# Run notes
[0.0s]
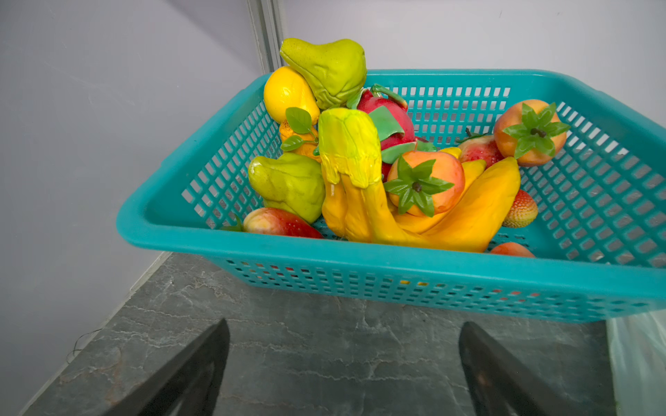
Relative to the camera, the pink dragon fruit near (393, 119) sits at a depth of 20.3 cm.
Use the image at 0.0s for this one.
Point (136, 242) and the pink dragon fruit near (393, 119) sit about 19.3 cm from each other.
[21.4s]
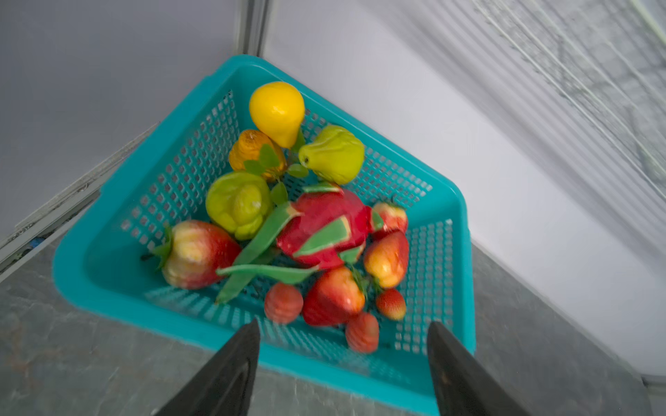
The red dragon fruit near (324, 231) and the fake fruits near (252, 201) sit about 7.8 cm from each other.
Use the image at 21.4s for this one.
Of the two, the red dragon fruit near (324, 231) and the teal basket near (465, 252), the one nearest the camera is the red dragon fruit.
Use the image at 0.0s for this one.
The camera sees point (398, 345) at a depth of 17.5 cm.
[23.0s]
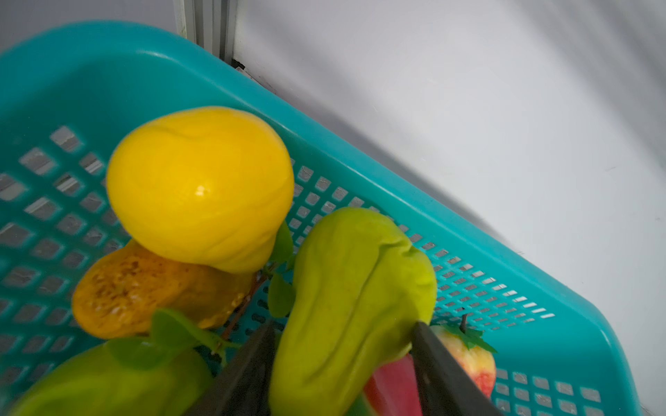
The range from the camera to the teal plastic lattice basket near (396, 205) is 12.4 cm.
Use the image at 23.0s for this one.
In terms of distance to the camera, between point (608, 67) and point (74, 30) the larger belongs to point (608, 67).
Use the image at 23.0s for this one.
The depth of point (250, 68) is 25.4 cm.
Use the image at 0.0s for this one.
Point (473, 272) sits 10.1 cm from the camera.
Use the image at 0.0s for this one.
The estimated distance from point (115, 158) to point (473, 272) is 30.4 cm.
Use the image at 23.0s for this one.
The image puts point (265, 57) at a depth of 23.7 cm.
